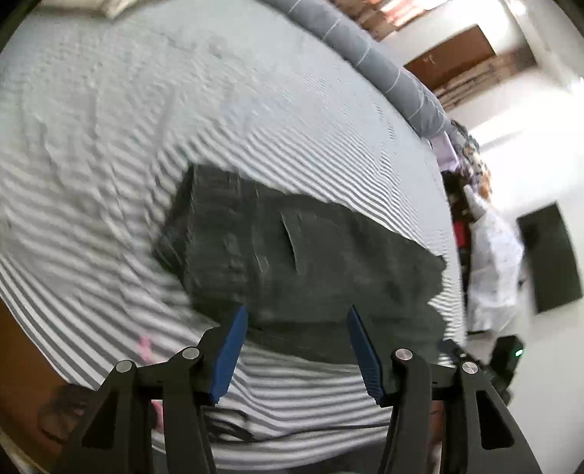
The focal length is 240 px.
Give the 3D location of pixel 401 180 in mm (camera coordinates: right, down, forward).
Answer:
(338, -179, 666)

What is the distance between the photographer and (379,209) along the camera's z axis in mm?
508

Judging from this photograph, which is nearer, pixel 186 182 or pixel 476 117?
pixel 186 182

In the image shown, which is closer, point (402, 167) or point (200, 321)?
point (200, 321)

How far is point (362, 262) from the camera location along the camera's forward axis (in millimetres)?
405

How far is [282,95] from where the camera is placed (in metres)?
0.426

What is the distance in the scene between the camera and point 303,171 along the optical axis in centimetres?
38.7

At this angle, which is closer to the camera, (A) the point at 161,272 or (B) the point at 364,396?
(A) the point at 161,272

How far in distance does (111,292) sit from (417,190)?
872 millimetres

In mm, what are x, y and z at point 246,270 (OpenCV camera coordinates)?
(-53, 39, 270)

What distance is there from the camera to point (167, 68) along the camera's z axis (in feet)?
0.904

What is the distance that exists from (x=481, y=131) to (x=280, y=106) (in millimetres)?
3317

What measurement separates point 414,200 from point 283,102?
1.697 ft

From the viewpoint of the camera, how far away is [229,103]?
1.092ft

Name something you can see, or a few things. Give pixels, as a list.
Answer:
- thin black cable (234, 430)

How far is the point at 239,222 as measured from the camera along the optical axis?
0.927 ft

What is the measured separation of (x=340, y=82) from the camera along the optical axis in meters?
0.653

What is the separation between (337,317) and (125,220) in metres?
0.309
